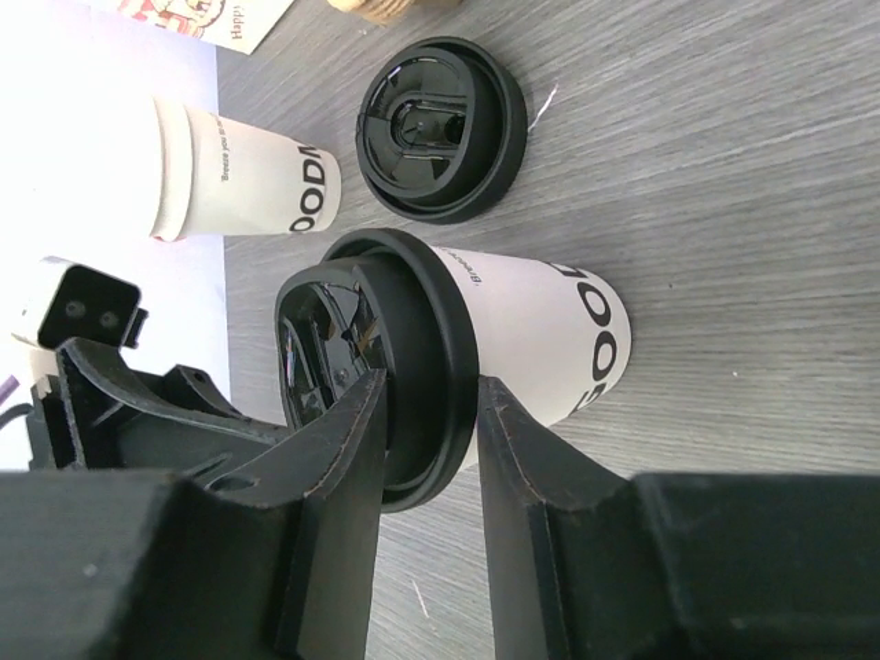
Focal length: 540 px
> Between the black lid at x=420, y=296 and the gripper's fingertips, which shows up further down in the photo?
The gripper's fingertips
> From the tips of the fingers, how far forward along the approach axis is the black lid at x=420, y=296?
1.8 cm
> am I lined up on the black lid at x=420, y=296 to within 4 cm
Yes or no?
Yes
